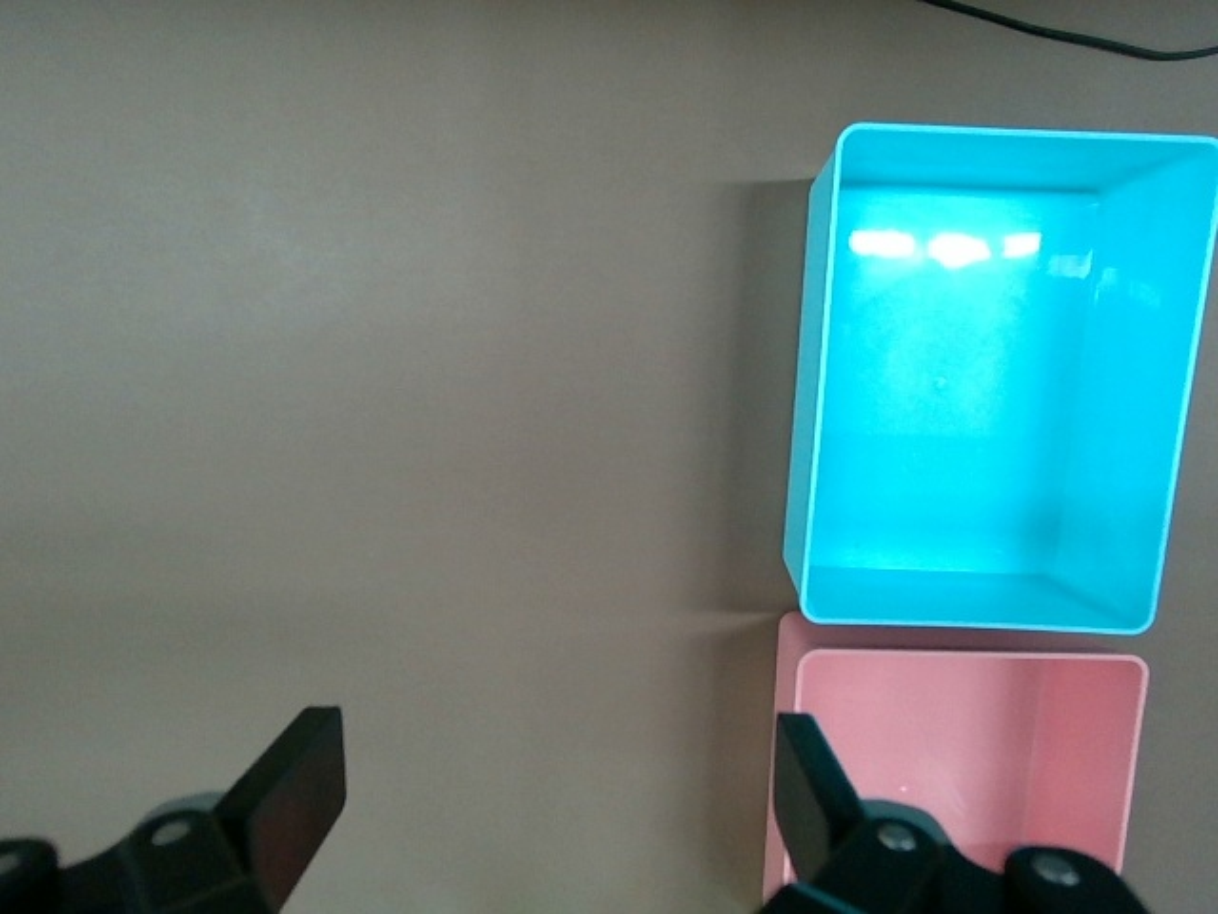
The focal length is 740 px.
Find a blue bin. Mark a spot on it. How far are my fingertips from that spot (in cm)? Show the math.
Where the fingertips would meet: at (565, 728), depth ~ 16.4 cm
Blue bin: at (1003, 280), depth ~ 55.9 cm
Ahead = object depth - fingertip depth = 55.9 - 16.4 = 39.5 cm
Right of the fingertips ~ 30.9 cm
Down from the fingertips ~ -19.7 cm
Distance = sqrt(ahead**2 + right**2 + down**2) = sqrt(39.5**2 + 30.9**2 + (-19.7)**2) = 53.9 cm
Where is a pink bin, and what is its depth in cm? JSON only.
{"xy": [1009, 743], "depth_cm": 60.2}
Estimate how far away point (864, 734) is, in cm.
60.2
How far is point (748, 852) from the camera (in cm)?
62.1
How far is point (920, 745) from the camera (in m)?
0.603
